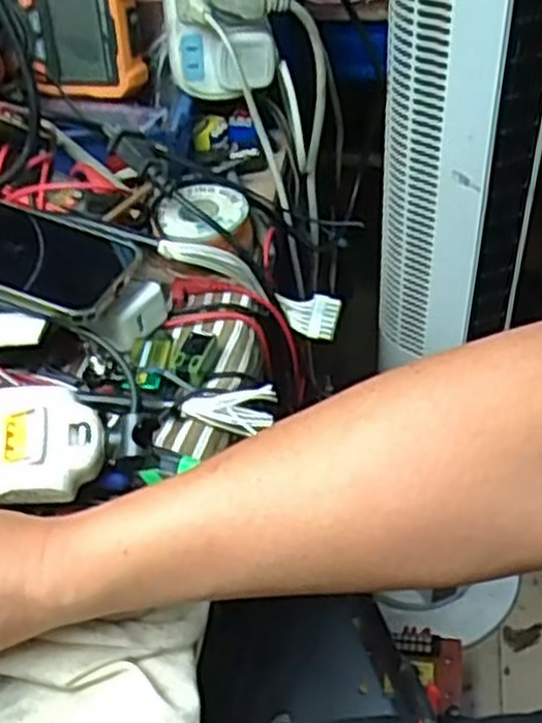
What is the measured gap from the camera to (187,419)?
48.2 centimetres

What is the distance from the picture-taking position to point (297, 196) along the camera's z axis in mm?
714

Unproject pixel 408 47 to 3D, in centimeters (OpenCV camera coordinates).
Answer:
(9.8, -22.0, 62.3)

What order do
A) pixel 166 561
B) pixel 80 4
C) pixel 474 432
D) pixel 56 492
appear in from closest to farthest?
pixel 474 432 → pixel 166 561 → pixel 56 492 → pixel 80 4

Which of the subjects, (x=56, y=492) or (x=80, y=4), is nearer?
(x=56, y=492)

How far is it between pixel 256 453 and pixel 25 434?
0.144 m

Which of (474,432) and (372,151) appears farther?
(372,151)

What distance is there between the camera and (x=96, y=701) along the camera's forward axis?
34.8 centimetres

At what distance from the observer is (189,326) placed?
549mm

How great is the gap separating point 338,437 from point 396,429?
23mm

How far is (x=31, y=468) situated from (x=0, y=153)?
253 millimetres

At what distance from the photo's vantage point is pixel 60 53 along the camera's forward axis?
630 millimetres

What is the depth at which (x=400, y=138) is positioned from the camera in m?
0.670

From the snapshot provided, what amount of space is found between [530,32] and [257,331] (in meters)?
0.278

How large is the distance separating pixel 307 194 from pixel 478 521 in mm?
460

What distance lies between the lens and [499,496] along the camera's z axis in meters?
0.290

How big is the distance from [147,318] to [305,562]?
25.6 centimetres

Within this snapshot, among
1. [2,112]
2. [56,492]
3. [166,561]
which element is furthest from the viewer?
[2,112]

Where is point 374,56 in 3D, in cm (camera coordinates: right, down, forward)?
(8.8, -25.2, 73.6)

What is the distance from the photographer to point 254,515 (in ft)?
1.028

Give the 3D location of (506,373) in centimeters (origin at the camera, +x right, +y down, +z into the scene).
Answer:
(8.3, 0.5, 29.3)

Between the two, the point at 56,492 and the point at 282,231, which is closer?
the point at 56,492

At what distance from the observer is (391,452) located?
0.983ft
